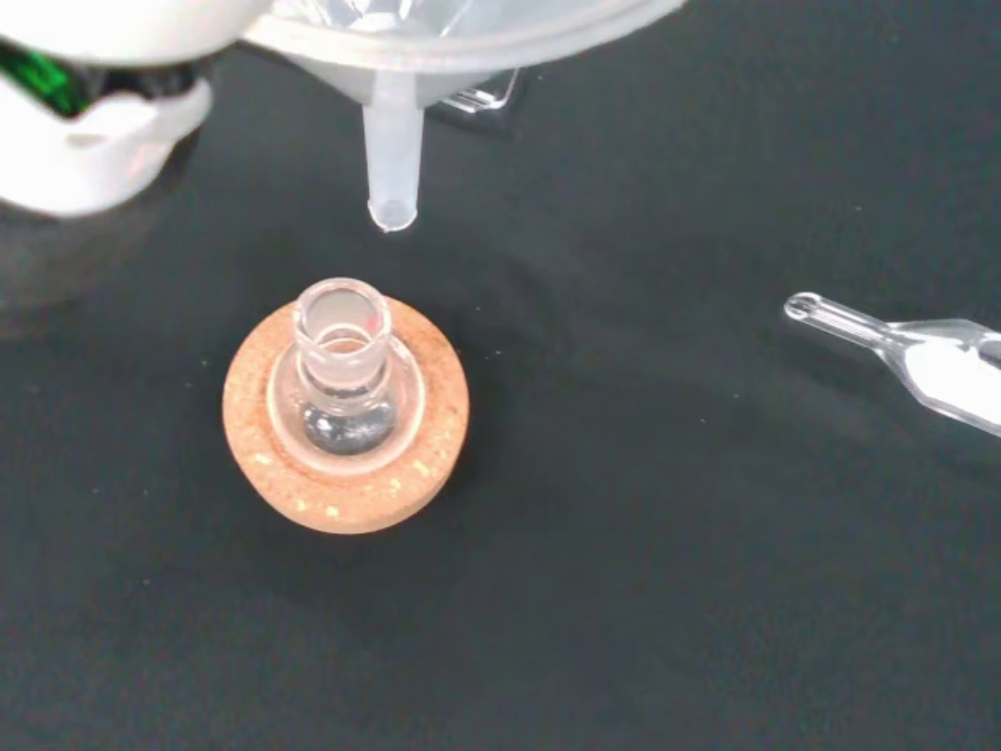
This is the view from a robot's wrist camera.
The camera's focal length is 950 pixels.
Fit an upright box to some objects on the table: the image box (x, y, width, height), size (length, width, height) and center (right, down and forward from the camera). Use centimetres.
clear glass piece: [267, 278, 158, 198]; [4.8, 3.9, 8.8]; [-4.8, 0.7, 29.2] cm

